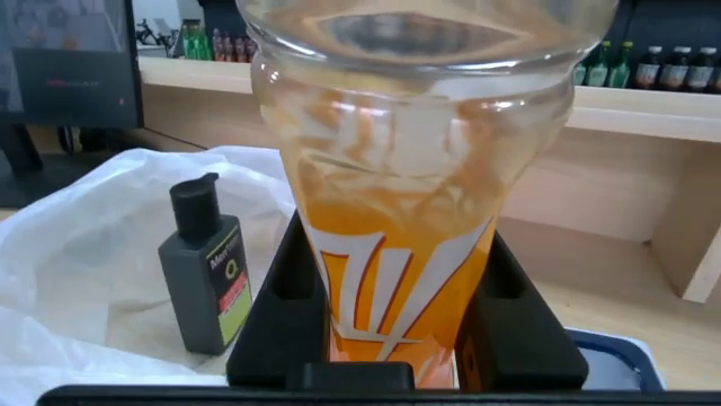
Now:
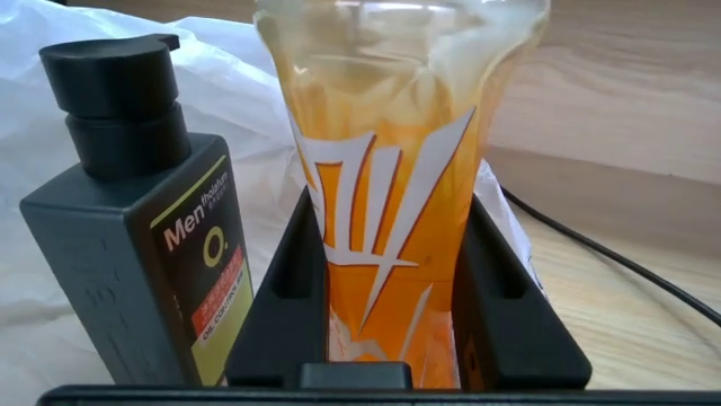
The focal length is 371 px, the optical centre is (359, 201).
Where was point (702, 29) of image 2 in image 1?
[544, 153]
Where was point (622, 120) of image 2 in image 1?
[512, 206]
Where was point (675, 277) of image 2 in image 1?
hidden
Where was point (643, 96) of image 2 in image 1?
[522, 191]
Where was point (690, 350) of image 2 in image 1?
hidden
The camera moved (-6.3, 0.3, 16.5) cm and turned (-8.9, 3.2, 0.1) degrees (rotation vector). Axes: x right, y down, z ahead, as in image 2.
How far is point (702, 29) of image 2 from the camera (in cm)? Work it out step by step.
Match in image 1: (544, 153)
Lens distortion: small
Without the rotation = (544, 153) rotated by (8.9, -3.2, -0.1) degrees = (524, 94)
Disparity in x = 524 − 702 = -178 px
Pixels from centre = 524 − 359 = 165 px
Depth = (focal length × move right − pixels from centre × move ahead) ÷ disparity = (371 × (-6.3) − 165 × 16.5) ÷ (-178) = (-2337.3 − 2722.5) ÷ (-178) = -5059.8 ÷ (-178) = 28.4 cm
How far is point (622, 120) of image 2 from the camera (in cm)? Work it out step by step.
Match in image 1: (512, 206)
Lens distortion: small
Without the rotation = (512, 206) rotated by (8.9, -3.2, -0.1) degrees = (490, 148)
Disparity in x = 490 − 622 = -132 px
Pixels from centre = 490 − 359 = 131 px
Depth = (focal length × move right − pixels from centre × move ahead) ÷ disparity = (371 × (-6.3) − 131 × 16.5) ÷ (-132) = (-2337.3 − 2161.5) ÷ (-132) = -4498.8 ÷ (-132) = 34.1 cm
